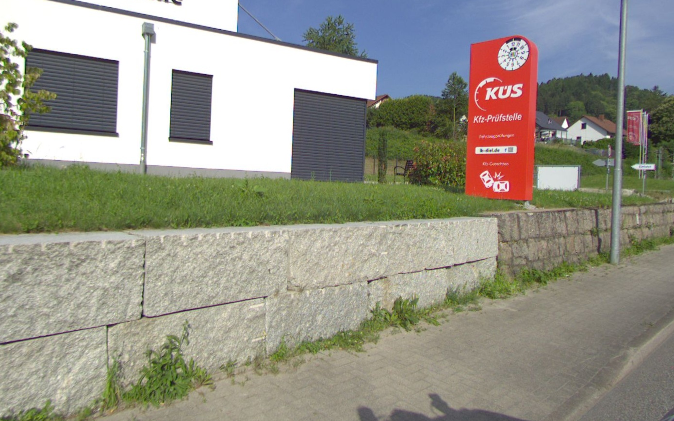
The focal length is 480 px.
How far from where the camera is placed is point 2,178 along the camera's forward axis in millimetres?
4138

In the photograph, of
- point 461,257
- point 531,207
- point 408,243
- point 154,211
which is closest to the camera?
point 154,211

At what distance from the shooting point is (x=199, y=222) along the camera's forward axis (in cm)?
388

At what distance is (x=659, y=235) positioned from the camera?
40.7 feet

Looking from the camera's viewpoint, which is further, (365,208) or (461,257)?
(461,257)

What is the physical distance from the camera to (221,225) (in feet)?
12.5

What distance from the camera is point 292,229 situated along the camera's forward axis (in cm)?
406

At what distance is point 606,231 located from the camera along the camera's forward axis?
9.82 metres

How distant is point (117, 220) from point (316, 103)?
911cm

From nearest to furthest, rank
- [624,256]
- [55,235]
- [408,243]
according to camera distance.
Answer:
1. [55,235]
2. [408,243]
3. [624,256]

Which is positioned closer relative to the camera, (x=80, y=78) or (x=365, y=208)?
(x=365, y=208)

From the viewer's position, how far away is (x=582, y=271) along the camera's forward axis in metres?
8.18

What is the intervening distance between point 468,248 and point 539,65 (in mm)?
4899

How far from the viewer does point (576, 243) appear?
8.68 m

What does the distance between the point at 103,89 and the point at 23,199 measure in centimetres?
688

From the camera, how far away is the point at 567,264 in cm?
824

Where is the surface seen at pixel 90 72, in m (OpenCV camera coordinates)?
(-4.89, -2.63, 9.01)

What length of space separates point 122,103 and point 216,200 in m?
6.04

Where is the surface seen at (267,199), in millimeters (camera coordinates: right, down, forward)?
(-716, -108, 4876)

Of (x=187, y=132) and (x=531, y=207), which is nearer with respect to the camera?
(x=531, y=207)

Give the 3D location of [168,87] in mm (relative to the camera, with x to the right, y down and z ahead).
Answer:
(-3586, -2531, 9844)

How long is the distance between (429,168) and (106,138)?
8.53 metres

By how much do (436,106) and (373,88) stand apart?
66979mm
